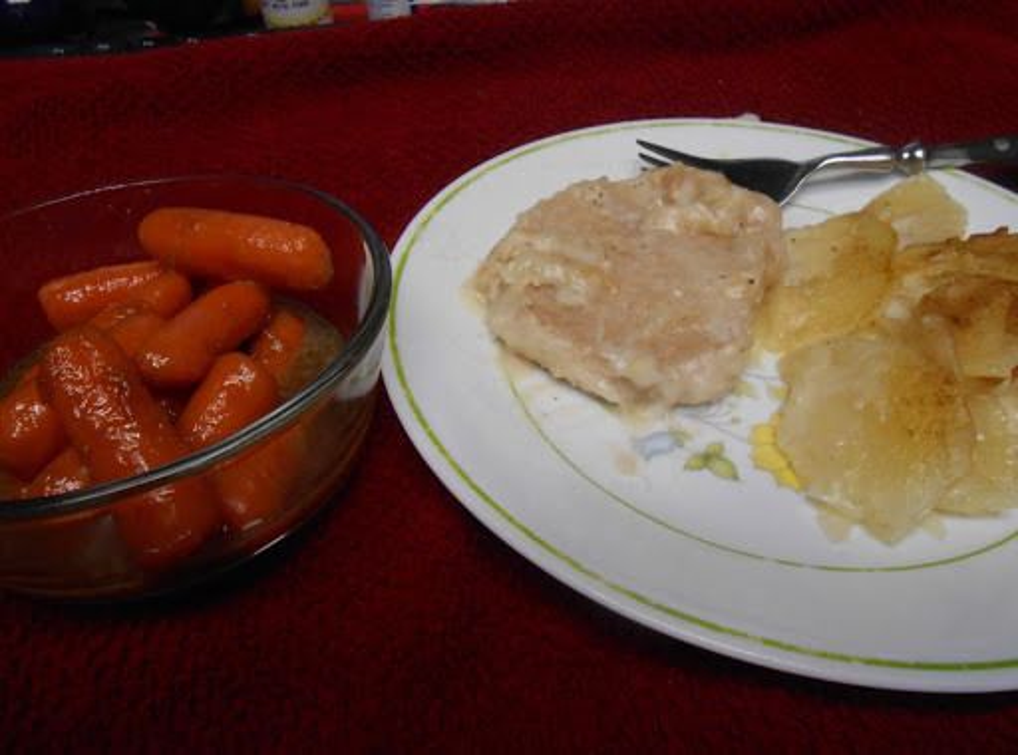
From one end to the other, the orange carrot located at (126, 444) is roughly 64 millimetres.
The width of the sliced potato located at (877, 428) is 57 millimetres.
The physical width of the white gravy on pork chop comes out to 96 millimetres.
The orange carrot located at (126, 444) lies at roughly 265 millimetres from the camera.
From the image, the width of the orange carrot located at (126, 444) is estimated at 23 millimetres.
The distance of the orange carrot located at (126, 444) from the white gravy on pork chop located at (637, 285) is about 164 millimetres.
